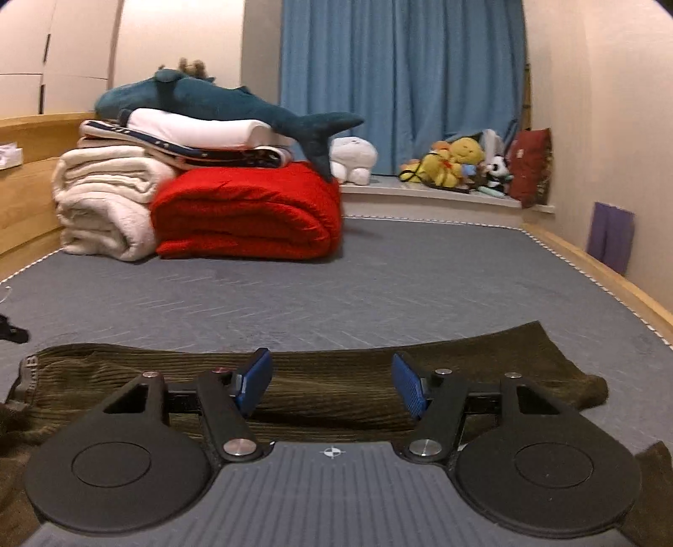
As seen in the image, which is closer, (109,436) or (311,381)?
(109,436)

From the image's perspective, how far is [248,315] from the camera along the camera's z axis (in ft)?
2.026

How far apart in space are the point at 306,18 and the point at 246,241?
1.750 metres

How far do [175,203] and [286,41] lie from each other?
1.565m

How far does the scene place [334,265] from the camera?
0.876 m

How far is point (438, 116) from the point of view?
1.690m

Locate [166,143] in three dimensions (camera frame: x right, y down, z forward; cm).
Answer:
(-56.3, -47.0, 87.3)

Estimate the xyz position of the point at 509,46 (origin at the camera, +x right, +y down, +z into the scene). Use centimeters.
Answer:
(117.0, -157.6, 139.8)

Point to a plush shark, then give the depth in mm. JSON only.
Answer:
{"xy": [219, 105], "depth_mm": 929}

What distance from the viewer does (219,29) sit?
1.048 metres

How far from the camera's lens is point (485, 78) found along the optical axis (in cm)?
155.9

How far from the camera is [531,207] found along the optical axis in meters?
1.227

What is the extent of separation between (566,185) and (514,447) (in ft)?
5.256

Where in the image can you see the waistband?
(30, 370)

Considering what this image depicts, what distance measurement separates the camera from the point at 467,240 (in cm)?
109.5

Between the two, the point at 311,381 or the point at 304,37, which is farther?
the point at 304,37

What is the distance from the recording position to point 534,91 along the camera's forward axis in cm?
116.3

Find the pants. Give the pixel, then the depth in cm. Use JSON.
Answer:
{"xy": [337, 375], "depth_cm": 40.6}

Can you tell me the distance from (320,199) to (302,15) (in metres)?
1.673

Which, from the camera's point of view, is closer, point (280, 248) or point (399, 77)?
point (280, 248)
